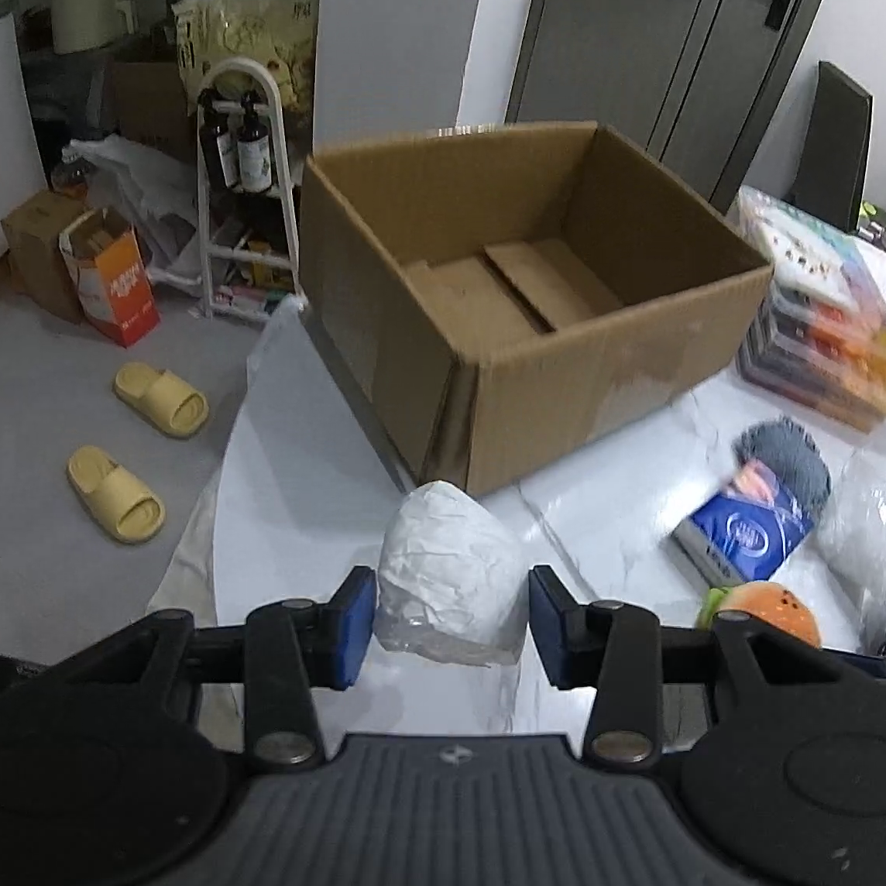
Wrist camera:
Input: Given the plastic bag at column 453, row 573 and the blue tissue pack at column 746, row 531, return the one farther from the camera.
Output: The blue tissue pack is the more distant one.
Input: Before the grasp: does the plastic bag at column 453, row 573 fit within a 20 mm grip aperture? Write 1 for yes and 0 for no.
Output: 0
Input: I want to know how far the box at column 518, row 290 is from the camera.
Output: It's about 35.5 cm away.
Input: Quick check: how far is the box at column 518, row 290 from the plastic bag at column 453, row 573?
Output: Around 25.3 cm, point to point.
